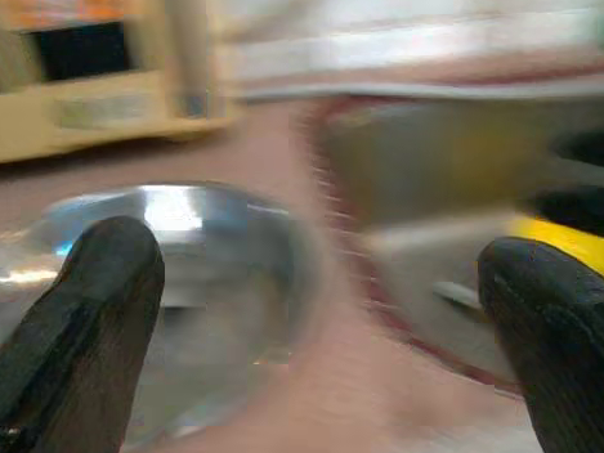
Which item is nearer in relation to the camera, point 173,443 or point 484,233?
point 173,443

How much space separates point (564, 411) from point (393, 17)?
48.2cm

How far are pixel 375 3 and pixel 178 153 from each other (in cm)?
25.4

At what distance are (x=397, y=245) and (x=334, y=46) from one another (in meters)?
0.200

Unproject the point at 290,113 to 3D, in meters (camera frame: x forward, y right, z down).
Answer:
(0.419, -0.010, -0.091)

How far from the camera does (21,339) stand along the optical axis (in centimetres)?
6.4

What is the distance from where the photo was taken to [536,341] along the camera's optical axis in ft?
0.267

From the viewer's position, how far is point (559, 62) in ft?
1.628

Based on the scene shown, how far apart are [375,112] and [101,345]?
398 millimetres

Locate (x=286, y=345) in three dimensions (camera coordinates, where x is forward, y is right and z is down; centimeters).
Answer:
(20.8, -0.6, 4.9)

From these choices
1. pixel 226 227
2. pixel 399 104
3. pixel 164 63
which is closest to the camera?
pixel 226 227

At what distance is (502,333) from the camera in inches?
3.67

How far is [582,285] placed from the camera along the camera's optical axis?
0.256ft

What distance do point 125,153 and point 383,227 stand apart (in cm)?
24.1

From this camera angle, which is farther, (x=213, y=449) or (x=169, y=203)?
(x=169, y=203)

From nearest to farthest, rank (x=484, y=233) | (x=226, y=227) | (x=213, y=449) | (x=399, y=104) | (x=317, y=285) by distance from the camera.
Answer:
(x=213, y=449), (x=317, y=285), (x=226, y=227), (x=399, y=104), (x=484, y=233)

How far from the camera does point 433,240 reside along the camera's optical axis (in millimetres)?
502

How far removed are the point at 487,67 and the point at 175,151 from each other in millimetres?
309

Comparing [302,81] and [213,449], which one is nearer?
[213,449]

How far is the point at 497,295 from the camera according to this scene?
93 millimetres

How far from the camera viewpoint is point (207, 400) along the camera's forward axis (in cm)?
18.6

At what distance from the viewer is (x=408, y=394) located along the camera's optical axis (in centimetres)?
18.6

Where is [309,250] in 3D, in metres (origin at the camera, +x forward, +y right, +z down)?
(0.264, 0.004, 0.012)
